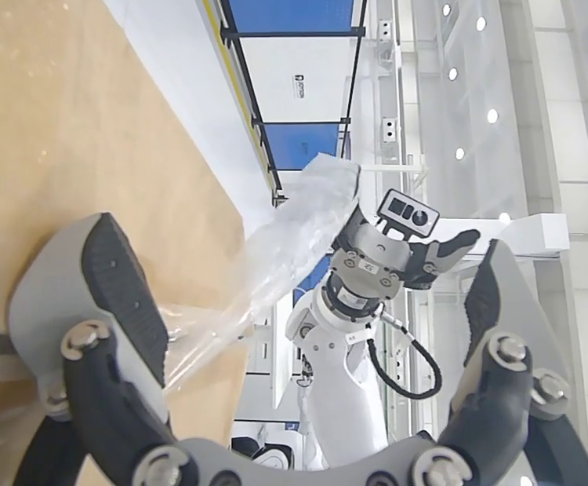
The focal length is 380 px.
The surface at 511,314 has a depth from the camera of 9.2 centimetres.
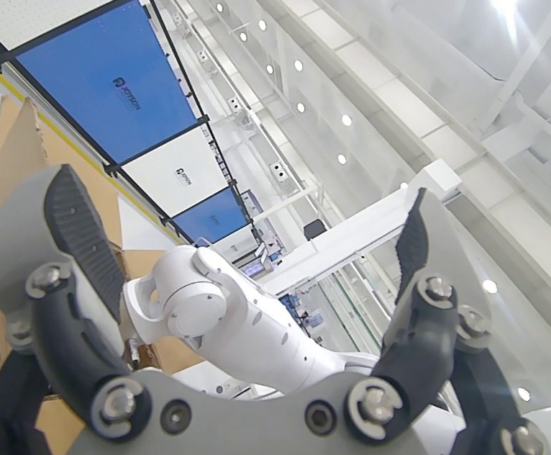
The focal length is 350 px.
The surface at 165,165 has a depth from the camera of 381.8 centimetres.
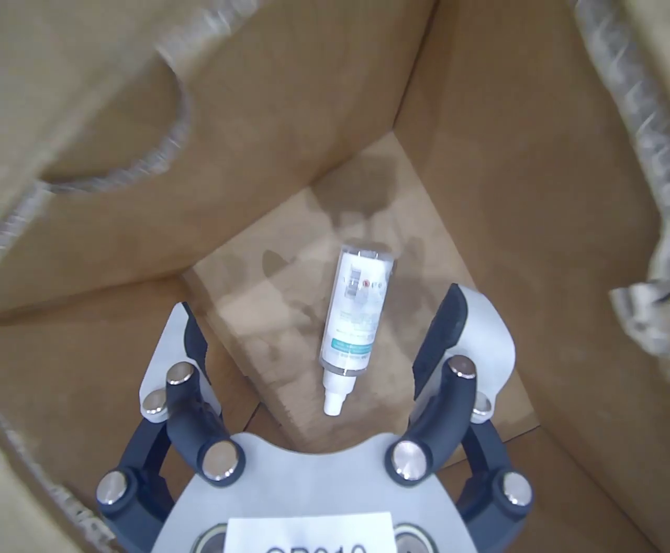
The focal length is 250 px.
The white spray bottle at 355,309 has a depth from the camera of 18.4 centimetres.
